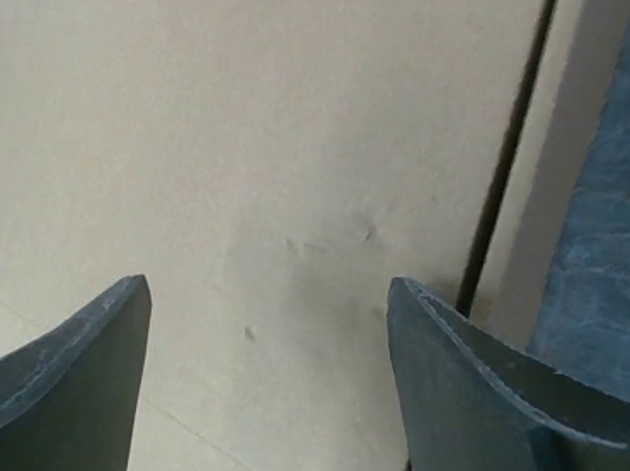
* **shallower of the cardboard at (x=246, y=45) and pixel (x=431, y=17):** Pixel (x=431, y=17).
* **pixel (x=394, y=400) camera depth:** 6 in.
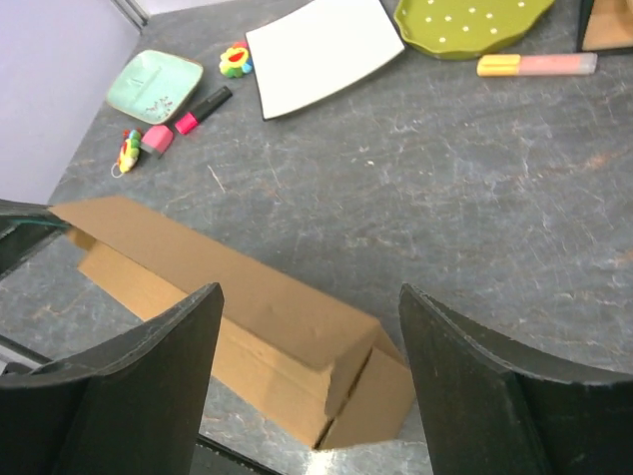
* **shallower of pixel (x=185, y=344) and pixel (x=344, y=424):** Pixel (x=185, y=344).
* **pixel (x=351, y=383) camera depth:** 8 in.
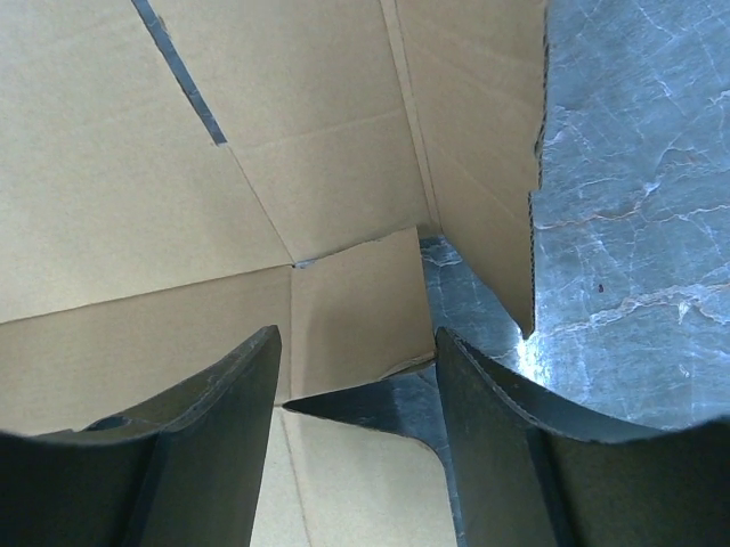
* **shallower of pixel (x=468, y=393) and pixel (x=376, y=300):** Pixel (x=468, y=393).
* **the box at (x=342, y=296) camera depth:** 7 in.
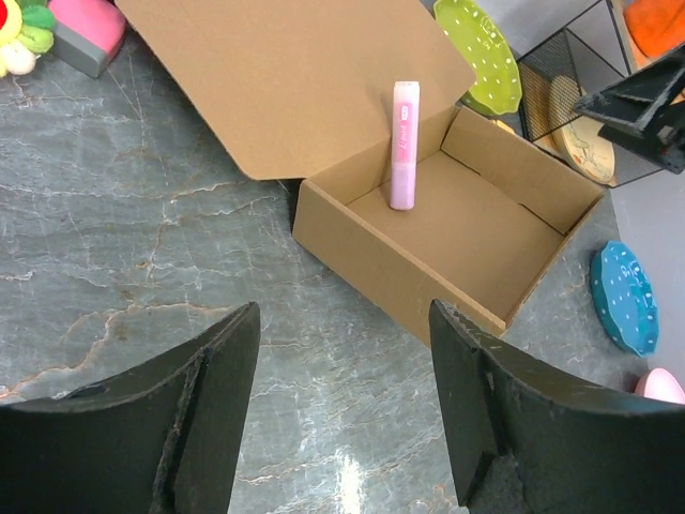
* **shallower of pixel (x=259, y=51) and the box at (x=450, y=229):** Pixel (x=259, y=51).
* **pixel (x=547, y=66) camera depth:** 27 in.
